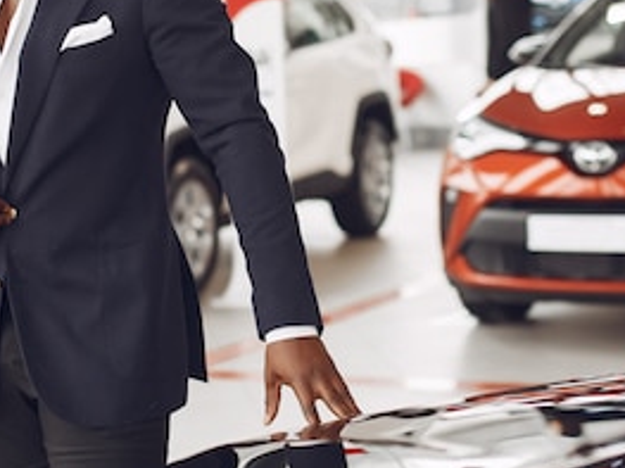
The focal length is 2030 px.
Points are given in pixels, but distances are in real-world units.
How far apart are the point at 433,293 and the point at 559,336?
1.38m

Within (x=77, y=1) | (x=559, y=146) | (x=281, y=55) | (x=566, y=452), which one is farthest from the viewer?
(x=281, y=55)

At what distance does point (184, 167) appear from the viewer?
8.60 meters

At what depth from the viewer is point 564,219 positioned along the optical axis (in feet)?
22.5

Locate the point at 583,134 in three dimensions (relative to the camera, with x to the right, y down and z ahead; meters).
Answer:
(0.91, -0.34, 6.86)

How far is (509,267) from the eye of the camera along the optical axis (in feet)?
23.2

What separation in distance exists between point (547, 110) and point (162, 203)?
4.73m

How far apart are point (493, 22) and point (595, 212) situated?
5942mm

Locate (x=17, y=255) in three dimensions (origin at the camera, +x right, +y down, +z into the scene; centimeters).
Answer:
(-35, 3, 243)

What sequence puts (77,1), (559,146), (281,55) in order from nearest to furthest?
(77,1) < (559,146) < (281,55)

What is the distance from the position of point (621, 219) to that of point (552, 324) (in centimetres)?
111

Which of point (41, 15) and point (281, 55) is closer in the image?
point (41, 15)

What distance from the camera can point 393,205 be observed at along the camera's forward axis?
12.9 m

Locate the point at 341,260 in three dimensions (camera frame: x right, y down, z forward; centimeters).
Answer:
(14, 13, 1016)

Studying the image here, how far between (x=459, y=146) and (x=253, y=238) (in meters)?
5.00

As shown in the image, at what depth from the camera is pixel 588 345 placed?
7.22 meters

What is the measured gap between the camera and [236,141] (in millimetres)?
2334

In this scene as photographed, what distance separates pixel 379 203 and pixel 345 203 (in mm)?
298

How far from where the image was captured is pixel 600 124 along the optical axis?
6.86 m

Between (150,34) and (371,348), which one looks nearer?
(150,34)

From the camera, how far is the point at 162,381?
247 cm

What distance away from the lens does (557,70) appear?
24.9 ft
